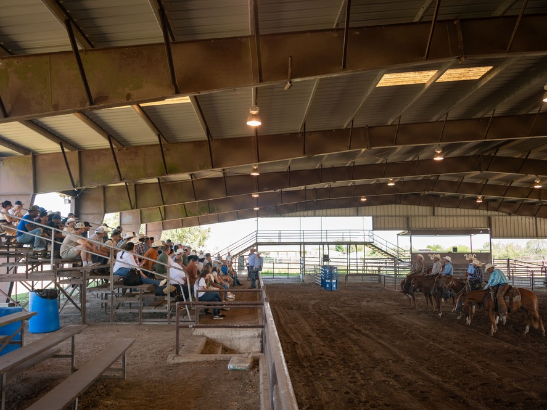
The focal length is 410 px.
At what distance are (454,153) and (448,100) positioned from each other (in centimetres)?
770

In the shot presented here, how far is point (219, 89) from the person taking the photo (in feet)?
24.4

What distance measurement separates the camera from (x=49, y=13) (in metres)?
6.52

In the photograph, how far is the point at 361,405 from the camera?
267 inches

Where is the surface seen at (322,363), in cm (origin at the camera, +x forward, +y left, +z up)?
(920, -109, -352)

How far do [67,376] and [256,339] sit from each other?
504 centimetres

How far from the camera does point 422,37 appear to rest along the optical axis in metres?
7.52

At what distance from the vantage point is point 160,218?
23.3 metres

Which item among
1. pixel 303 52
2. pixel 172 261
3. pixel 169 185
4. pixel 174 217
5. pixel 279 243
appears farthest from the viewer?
pixel 279 243

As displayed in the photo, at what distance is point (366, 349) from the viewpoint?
10.4 metres

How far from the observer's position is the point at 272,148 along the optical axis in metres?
13.9

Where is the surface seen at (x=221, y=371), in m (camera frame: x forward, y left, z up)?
(7.00, 0.88, -2.83)

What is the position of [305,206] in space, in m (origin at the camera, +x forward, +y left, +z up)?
(33.98, -2.63, -0.15)

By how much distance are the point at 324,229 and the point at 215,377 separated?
110 ft

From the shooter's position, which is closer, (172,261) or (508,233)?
(172,261)

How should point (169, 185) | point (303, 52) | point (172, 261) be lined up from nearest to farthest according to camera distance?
point (303, 52)
point (172, 261)
point (169, 185)

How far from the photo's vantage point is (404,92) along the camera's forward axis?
11.5 meters

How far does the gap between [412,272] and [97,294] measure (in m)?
18.0

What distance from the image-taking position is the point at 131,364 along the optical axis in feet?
24.0

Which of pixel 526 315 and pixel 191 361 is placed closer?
pixel 191 361

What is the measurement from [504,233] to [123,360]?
41045mm

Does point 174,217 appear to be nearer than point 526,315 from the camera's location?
No

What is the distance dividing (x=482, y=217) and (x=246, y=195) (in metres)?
25.8
